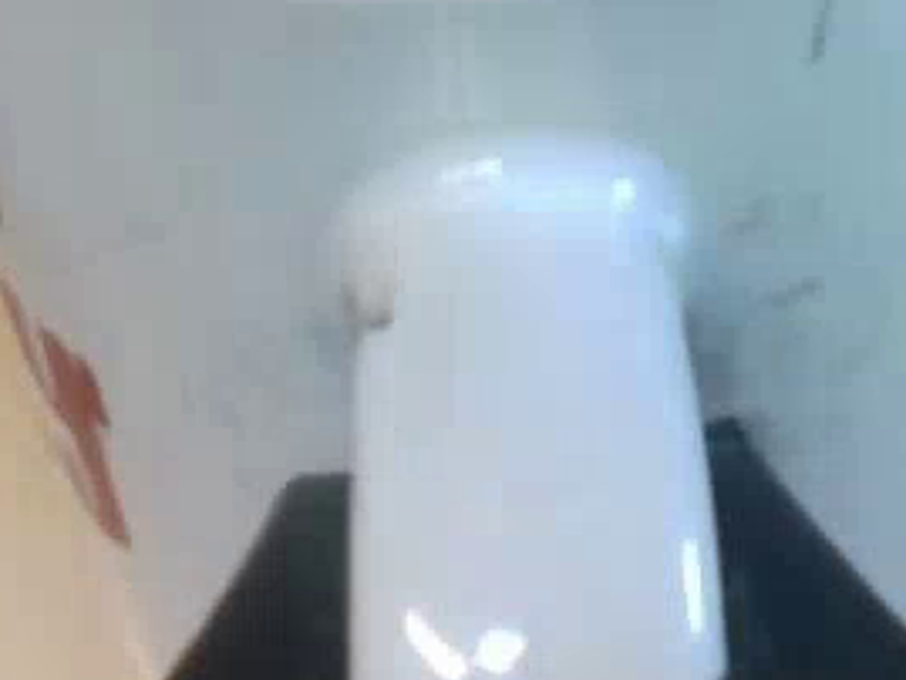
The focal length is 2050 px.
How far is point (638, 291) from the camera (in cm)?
10.4
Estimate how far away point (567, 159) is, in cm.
10.6
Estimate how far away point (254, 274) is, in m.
0.116
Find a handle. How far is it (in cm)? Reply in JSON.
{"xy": [533, 543], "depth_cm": 9.2}
